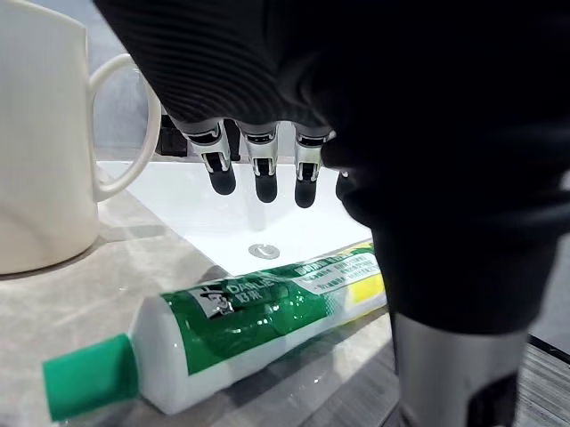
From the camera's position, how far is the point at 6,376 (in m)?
0.09

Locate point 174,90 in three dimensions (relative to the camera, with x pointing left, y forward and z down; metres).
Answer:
(0.031, 0.071, -0.035)

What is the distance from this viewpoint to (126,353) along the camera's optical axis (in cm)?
7.8

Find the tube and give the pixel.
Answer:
(268,311)

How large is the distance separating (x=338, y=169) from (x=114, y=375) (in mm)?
83

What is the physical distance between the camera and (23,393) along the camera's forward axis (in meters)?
0.08

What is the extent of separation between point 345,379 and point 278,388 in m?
0.03

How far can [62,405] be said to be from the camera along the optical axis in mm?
70

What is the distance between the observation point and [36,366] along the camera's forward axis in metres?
0.09

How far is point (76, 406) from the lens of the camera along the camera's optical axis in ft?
0.23

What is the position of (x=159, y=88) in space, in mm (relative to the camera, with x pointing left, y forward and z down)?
(36, 72, -36)

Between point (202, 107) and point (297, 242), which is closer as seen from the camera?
point (202, 107)

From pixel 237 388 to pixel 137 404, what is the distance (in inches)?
1.22

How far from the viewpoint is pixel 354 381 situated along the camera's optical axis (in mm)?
106

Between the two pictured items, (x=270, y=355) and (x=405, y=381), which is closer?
(x=405, y=381)

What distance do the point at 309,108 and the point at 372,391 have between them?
103 millimetres

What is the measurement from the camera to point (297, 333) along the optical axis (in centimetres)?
10.1

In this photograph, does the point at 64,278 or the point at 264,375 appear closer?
the point at 264,375
